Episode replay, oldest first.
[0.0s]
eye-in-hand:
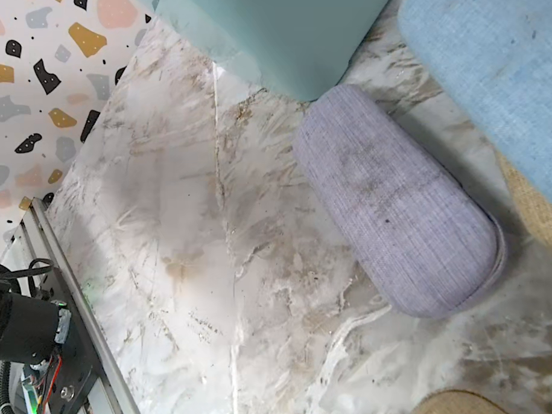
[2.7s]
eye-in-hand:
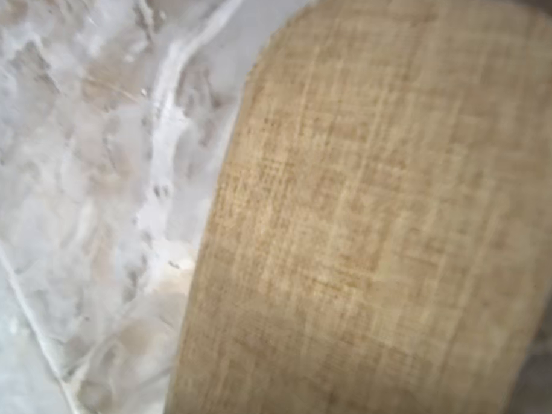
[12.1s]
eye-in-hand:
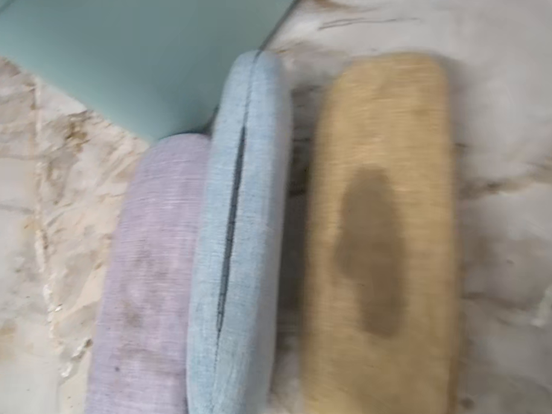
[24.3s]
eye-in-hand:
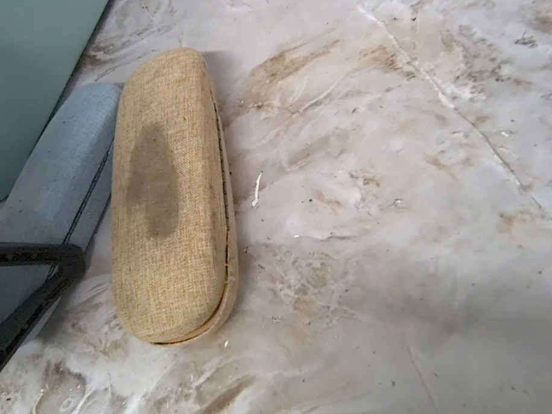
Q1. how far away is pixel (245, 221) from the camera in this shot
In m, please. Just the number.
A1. 0.216

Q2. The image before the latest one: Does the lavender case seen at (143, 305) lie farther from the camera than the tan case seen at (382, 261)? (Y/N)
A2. Y.

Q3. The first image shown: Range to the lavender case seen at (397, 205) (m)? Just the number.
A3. 0.205

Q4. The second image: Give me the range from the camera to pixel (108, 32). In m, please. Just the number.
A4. 0.117

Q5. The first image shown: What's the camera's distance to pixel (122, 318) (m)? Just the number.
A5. 0.381

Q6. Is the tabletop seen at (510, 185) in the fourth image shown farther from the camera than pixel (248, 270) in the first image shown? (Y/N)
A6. N.

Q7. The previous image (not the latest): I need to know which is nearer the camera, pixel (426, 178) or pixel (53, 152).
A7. pixel (426, 178)

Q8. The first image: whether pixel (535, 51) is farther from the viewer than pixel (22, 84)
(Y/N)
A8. N.

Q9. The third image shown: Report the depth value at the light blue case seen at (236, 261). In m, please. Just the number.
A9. 0.151

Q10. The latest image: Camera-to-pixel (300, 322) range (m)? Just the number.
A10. 0.184

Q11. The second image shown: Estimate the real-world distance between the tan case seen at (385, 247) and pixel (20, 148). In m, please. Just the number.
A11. 0.124

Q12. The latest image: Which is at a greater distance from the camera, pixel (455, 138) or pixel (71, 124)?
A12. pixel (71, 124)

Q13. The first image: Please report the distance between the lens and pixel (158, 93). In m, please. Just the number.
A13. 0.513

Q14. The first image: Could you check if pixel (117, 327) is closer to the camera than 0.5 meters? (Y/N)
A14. Y.

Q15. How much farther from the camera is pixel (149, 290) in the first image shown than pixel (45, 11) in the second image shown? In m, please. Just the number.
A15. 0.246

